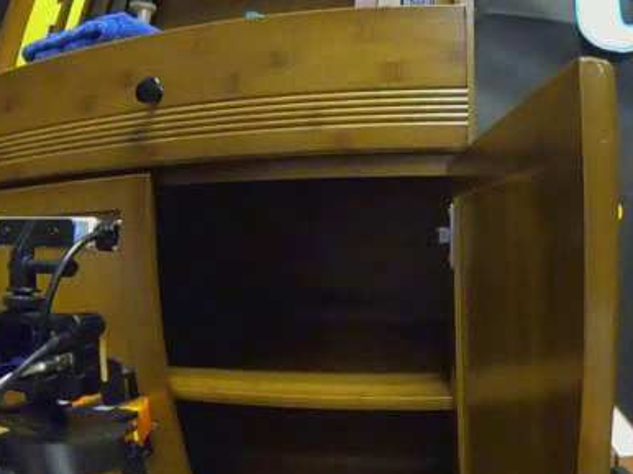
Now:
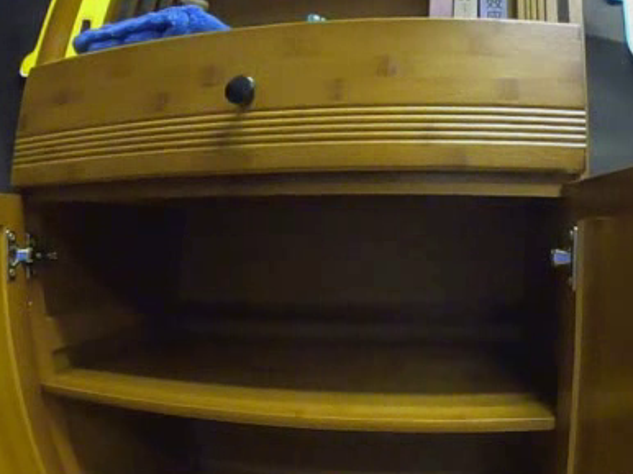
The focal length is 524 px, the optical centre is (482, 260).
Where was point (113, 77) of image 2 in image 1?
[49, 84]
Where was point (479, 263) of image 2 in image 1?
[420, 247]
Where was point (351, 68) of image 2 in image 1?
[247, 62]
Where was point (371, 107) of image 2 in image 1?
[264, 98]
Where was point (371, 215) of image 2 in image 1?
[313, 203]
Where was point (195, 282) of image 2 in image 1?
hidden
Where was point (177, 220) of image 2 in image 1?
hidden
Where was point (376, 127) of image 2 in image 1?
[267, 117]
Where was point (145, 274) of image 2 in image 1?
hidden
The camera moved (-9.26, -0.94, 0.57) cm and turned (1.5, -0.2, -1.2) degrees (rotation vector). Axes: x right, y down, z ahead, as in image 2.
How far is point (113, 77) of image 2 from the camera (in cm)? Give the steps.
In image 1: (49, 84)
Lens distortion: too large to triangulate
Depth ≈ 37.7 cm
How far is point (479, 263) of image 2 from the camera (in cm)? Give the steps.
In image 1: (420, 247)
Lens distortion: small
Without the rotation = (420, 247) rotated by (-1.5, 0.2, 1.2) degrees = (422, 259)
Shift in x = 422 − 479 = -57 px
Pixels from centre = 422 − 482 = -60 px
Depth = (focal length × move right − pixels from centre × move ahead) ÷ shift = (524 × (-9.26) − (-60) × 0.57) ÷ (-57) = (-4852.24 − (-34.2)) ÷ (-57) = -4818.04 ÷ (-57) = 84.5 cm
